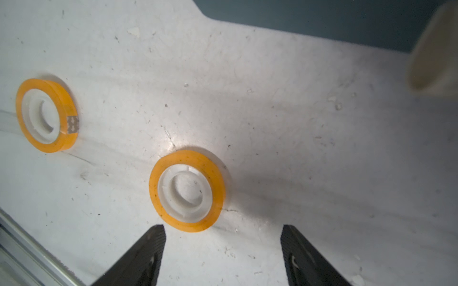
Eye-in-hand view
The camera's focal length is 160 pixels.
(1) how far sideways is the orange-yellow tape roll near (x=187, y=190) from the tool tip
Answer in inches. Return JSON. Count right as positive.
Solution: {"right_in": -1.1}
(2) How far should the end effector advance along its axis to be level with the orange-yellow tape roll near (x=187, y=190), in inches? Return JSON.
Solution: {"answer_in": 1.0}
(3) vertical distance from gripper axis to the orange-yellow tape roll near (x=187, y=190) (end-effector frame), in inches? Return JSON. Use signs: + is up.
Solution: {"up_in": 0.3}
